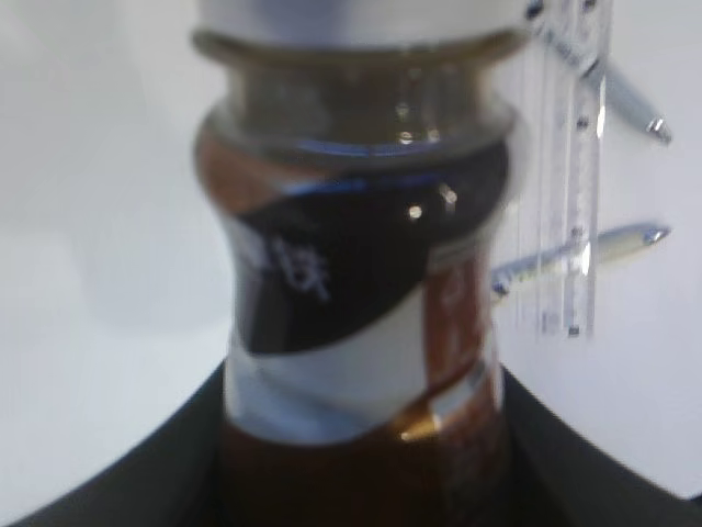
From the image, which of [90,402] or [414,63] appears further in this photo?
[90,402]

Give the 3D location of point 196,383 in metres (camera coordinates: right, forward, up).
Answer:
(-0.083, 0.290, -0.074)

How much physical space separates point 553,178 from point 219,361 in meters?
0.195

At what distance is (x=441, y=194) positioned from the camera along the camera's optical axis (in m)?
0.271

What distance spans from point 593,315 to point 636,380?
0.150 feet

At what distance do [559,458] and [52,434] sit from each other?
30.0 cm

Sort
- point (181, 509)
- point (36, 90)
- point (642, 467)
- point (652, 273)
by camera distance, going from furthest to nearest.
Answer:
point (642, 467), point (652, 273), point (36, 90), point (181, 509)

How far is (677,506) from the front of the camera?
6.5cm

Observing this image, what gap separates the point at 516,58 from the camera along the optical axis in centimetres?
25.4

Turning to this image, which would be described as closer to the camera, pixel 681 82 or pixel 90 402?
pixel 681 82

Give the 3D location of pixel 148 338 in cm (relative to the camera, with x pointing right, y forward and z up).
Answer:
(-10.7, 28.4, -4.9)

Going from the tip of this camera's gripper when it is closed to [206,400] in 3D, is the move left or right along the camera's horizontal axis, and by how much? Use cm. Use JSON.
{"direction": "left", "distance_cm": 2.7}

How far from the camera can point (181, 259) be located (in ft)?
0.903

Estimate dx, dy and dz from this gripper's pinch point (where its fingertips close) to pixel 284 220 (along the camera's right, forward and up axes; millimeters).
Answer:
(-35, 145, 44)

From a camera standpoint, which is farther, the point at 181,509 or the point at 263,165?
the point at 263,165

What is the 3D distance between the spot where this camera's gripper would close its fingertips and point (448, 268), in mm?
161

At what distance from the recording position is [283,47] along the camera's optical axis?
25.8 cm

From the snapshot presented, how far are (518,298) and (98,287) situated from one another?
0.709 ft

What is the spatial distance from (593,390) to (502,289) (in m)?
0.080

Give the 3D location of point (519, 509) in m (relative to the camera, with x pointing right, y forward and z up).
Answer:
(0.025, 0.083, -0.040)

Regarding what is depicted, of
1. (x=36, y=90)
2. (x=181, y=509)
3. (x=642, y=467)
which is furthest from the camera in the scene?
(x=642, y=467)

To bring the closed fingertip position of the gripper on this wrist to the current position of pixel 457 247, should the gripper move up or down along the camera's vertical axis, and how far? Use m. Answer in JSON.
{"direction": "up", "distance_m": 0.031}

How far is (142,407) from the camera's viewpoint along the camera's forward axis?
29.3 cm

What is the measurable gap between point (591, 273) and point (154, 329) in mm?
228

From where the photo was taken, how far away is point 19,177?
0.264 m

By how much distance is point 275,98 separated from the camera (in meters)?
0.269

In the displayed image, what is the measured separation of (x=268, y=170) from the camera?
268mm
